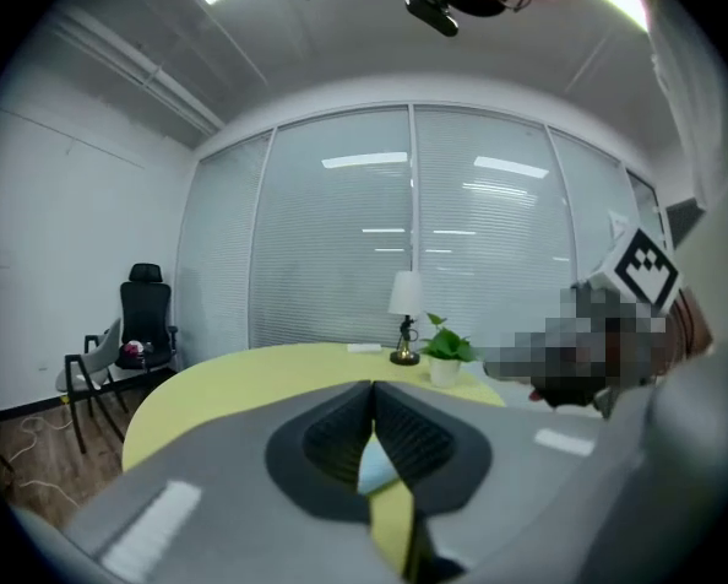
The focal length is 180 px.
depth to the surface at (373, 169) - 102.0 centimetres
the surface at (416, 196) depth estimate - 96.4 centimetres
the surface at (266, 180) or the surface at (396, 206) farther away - The surface at (266, 180)
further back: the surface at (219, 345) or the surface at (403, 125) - The surface at (219, 345)
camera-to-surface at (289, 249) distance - 110.9 centimetres
